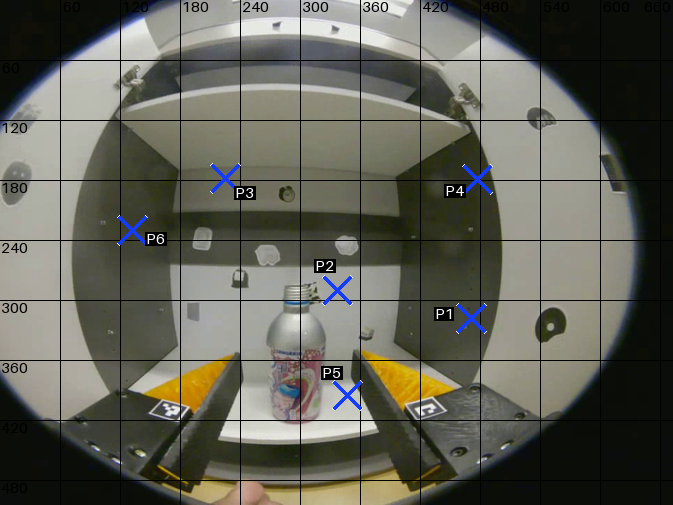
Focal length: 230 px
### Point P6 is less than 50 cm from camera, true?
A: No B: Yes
B

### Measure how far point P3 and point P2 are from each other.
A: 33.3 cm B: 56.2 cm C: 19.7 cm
A

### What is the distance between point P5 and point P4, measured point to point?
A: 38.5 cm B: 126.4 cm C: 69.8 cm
A

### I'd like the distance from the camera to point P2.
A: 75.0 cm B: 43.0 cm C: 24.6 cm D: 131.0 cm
B

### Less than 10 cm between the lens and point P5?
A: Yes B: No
B

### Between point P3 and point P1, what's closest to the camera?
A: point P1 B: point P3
A

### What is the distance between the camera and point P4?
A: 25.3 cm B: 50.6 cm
A

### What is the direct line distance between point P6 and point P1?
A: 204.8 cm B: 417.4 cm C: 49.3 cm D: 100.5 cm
C

